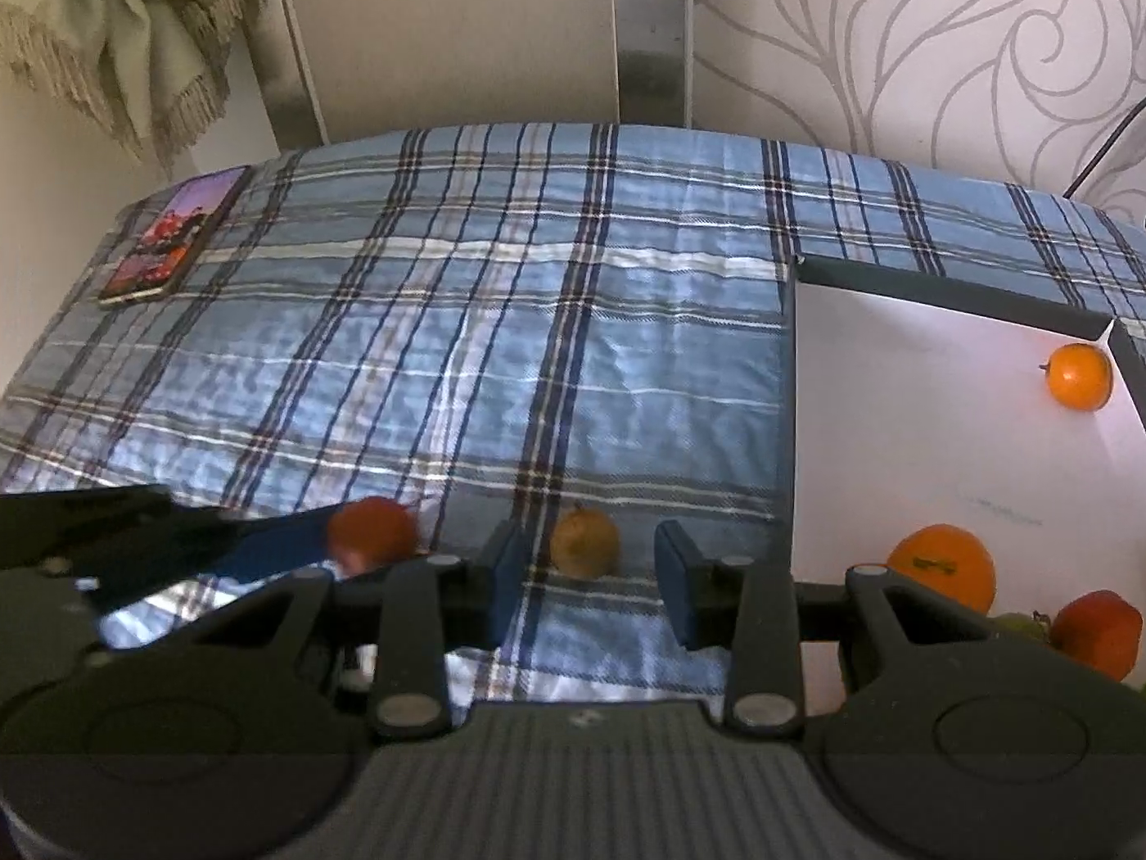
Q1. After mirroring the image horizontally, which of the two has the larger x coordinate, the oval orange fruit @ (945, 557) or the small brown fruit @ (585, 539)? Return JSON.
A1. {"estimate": "the small brown fruit"}

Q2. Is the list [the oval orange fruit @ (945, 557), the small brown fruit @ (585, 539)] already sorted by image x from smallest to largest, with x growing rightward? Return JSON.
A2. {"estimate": "no"}

